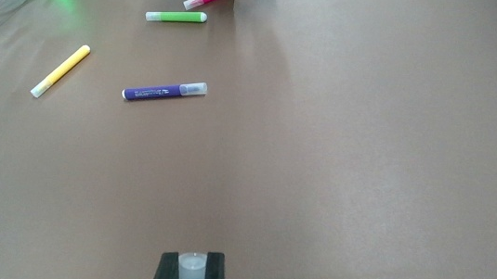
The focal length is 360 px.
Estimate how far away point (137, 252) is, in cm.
35.9
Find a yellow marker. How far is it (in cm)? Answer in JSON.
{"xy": [50, 80], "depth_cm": 62.1}
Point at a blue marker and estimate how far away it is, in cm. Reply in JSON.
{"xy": [192, 88], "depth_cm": 48.8}
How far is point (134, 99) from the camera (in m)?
0.524
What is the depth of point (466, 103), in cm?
35.6
